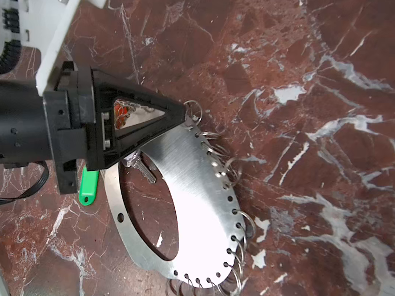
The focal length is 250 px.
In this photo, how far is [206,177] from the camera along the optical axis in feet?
0.709

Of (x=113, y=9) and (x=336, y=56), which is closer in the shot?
(x=336, y=56)

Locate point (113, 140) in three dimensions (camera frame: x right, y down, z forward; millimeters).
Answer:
(-65, -5, 182)

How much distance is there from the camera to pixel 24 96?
0.144 meters

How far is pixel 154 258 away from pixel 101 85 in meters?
0.143

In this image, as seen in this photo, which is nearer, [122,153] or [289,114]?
[122,153]

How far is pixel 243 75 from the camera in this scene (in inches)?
9.65

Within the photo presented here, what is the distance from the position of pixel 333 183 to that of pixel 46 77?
7.83 inches

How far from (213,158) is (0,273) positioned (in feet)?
1.045

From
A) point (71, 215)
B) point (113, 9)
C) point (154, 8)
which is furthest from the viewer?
point (113, 9)

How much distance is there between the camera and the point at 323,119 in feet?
0.688

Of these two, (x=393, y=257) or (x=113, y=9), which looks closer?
(x=393, y=257)

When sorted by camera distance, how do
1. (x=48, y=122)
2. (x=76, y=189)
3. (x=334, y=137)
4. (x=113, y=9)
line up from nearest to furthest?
(x=48, y=122)
(x=76, y=189)
(x=334, y=137)
(x=113, y=9)

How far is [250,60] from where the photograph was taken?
0.246 metres

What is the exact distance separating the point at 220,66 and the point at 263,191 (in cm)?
12.0

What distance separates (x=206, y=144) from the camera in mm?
226

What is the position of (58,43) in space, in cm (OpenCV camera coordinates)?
(-8.2, -5.8, 13.6)

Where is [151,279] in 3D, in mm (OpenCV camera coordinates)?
(-41, 109, 211)

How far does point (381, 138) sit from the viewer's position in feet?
0.637

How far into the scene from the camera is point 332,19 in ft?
0.764

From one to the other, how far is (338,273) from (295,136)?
91mm

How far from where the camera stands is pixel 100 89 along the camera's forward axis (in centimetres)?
15.8

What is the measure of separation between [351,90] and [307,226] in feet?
0.318
